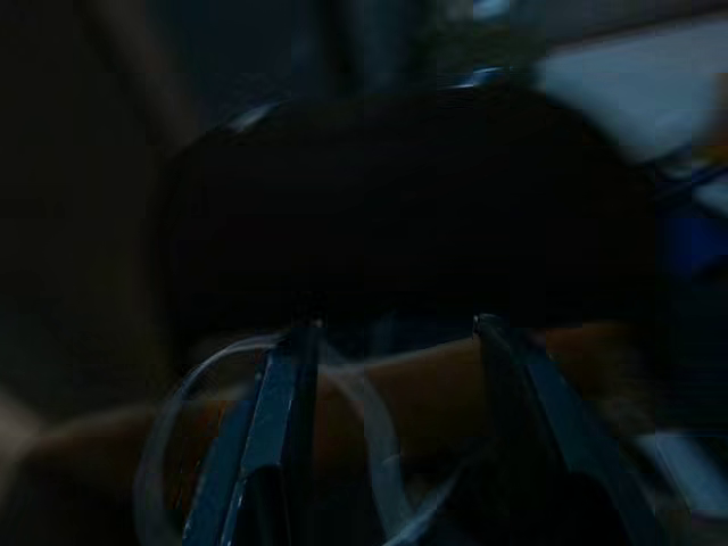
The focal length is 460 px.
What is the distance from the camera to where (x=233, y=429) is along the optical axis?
73 millimetres

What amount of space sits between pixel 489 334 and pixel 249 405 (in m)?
0.052

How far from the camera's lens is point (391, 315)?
37.6 centimetres

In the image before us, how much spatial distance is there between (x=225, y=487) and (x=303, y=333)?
0.109 ft

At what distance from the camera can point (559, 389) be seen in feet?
0.256

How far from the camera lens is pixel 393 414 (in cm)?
33.4

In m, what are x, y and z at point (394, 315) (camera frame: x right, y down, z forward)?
(0.024, 0.039, 0.375)

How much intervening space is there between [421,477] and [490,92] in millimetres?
267

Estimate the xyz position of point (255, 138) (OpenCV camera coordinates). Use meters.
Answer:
(-0.085, -0.101, 0.360)

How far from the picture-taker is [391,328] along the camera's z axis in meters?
0.375

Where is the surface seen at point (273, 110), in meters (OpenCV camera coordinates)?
(-0.067, -0.116, 0.343)

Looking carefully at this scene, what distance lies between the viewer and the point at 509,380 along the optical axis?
3.40 inches

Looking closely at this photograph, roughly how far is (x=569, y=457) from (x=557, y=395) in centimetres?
1.1

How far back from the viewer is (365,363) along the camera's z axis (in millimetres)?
328

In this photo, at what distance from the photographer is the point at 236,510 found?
0.064 m

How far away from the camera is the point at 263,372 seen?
82 mm

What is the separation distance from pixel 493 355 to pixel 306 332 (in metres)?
0.039

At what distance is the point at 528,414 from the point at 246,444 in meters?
0.046
